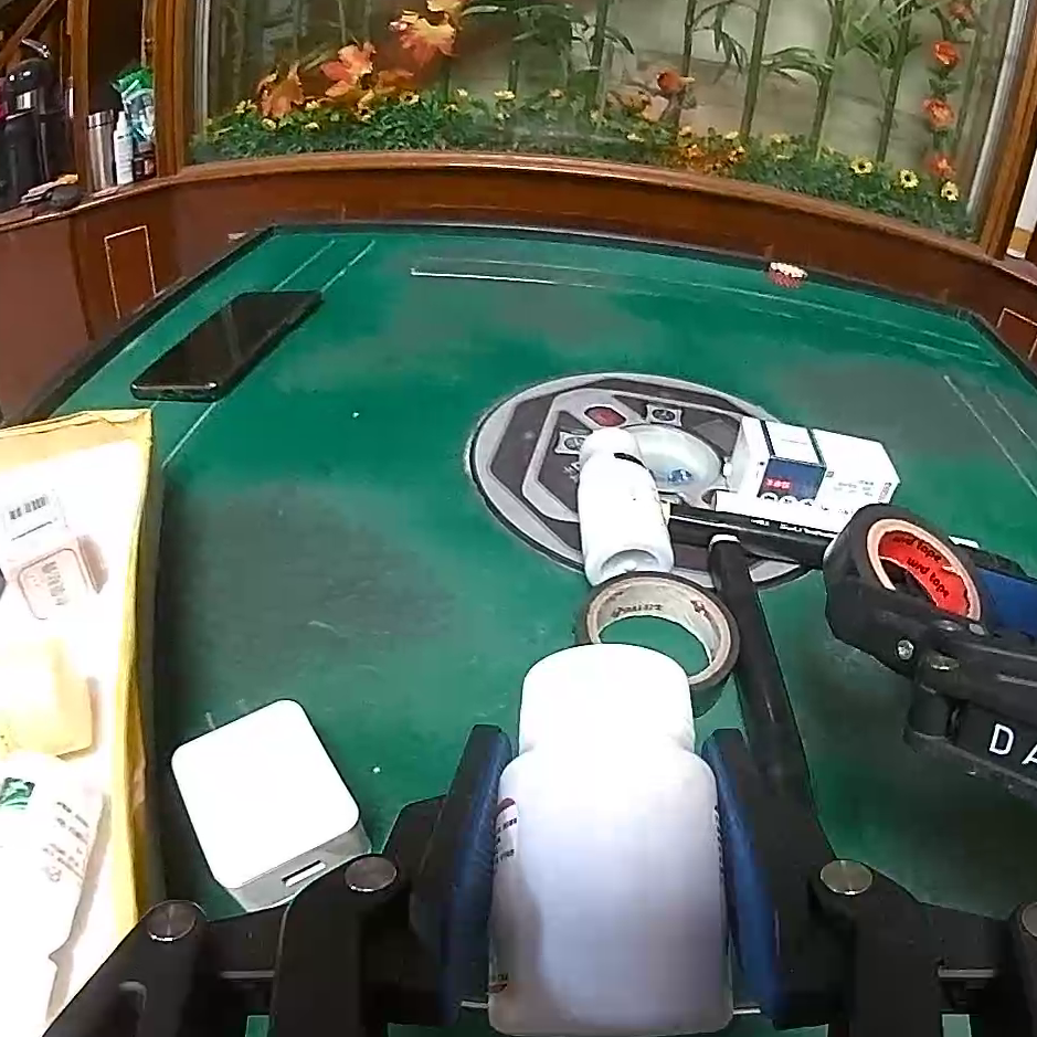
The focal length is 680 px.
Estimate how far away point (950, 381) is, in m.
0.52
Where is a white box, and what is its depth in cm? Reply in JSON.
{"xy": [272, 811], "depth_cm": 16.0}
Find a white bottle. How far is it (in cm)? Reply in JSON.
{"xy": [622, 517], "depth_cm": 25.7}
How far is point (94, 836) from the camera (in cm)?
14.8
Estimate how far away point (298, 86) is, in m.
1.02
